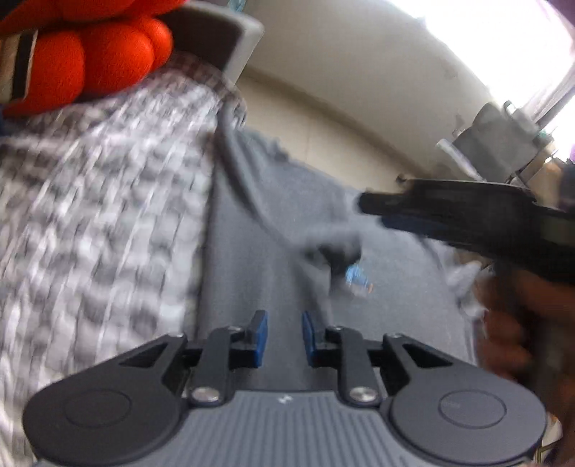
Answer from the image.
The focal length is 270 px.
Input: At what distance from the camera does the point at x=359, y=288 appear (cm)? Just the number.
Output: 25.6
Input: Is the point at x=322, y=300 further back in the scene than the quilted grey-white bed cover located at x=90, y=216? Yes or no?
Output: yes
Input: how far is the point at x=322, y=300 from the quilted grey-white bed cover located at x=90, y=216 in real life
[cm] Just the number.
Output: 19.5
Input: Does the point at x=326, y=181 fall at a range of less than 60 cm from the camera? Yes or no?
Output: yes
